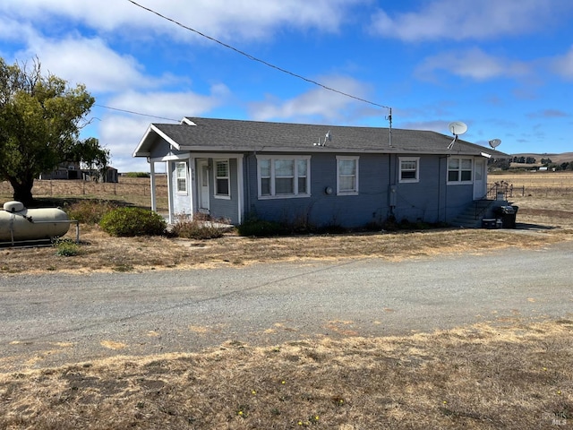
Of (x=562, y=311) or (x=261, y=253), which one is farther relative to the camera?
(x=261, y=253)

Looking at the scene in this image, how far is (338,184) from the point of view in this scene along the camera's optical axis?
1566 cm

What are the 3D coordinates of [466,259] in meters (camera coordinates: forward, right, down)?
(10.20, 4.10, 1.01)

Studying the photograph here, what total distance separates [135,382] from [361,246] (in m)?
8.60

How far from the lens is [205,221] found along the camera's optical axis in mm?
13883

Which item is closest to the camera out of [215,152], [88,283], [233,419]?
[233,419]

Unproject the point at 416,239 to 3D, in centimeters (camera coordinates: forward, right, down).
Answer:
(1327, 387, 73)

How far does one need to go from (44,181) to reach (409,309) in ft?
151

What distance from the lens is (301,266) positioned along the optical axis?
894cm

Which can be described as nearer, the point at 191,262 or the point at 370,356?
the point at 370,356

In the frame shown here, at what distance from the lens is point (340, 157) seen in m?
15.6

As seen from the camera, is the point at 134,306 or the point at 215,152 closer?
the point at 134,306

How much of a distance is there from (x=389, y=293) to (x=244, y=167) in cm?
788

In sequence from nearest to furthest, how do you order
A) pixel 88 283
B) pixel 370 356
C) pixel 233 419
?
pixel 233 419, pixel 370 356, pixel 88 283

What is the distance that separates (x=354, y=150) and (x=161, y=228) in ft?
23.0

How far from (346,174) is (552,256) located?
23.3 feet

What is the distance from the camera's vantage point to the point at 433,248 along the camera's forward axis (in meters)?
11.6

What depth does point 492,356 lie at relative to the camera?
438cm

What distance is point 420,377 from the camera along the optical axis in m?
3.87

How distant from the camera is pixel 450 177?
1866cm

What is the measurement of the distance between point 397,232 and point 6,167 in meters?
18.0

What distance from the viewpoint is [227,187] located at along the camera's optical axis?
14.5 meters

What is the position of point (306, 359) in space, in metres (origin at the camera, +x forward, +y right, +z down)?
(4.18, 0.19, 1.35)
